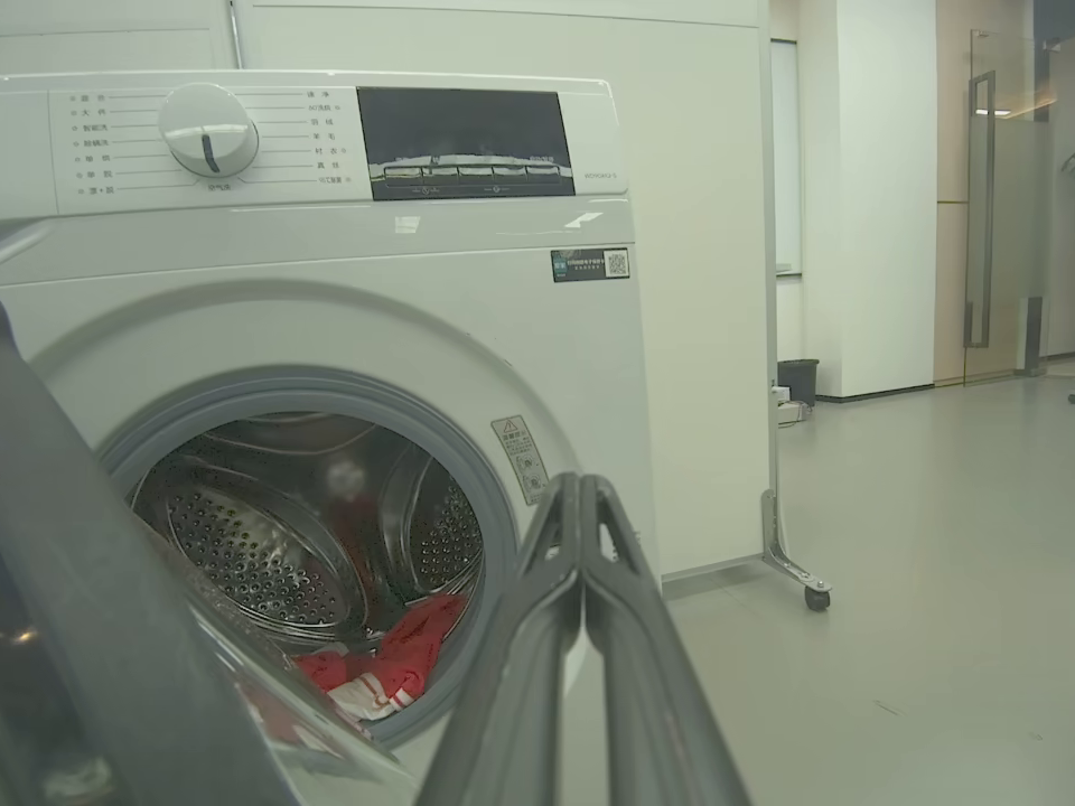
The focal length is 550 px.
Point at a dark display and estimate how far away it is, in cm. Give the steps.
Position in the image: (466, 142)
Edges: (365, 143), (567, 143)
Apparent span = 567 - 365 = 202 px
Real span ~ 14.5 cm
Depth = focal length * real span / apparent span = 550 * 14.5 / 202 = 39.5 cm
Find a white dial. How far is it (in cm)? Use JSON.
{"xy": [206, 128], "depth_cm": 33.9}
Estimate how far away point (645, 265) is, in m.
1.05
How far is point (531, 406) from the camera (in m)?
0.43
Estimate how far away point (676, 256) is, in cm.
106.0
